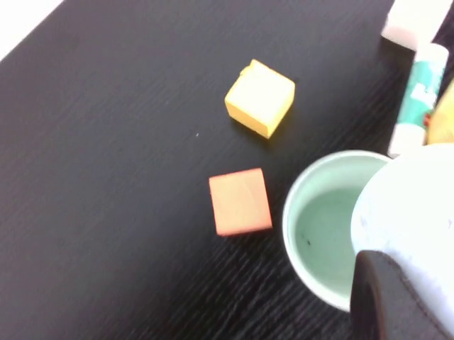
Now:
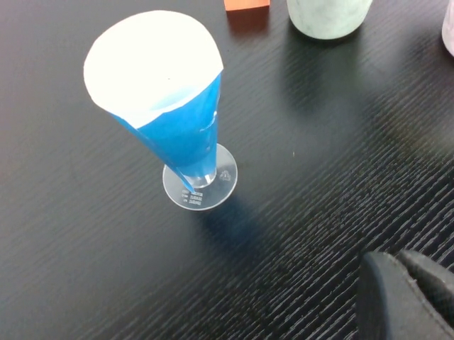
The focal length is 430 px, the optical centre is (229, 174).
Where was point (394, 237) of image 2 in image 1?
out of view
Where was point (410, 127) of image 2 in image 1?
out of view
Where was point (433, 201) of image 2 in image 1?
out of view
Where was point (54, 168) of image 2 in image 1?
out of view
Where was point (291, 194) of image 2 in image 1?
out of view
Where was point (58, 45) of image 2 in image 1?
[41, 255]
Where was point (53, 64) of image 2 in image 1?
[40, 283]
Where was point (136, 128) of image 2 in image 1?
out of view
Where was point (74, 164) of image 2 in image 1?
out of view
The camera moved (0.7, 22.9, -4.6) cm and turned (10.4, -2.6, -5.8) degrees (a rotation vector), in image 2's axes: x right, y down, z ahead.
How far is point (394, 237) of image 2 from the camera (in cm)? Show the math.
Match in image 1: out of view, so can't triangulate
Depth by eye ≈ 27.7 cm
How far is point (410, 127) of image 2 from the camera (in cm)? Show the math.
Match in image 1: out of view, so can't triangulate
Depth by eye ≈ 31.0 cm
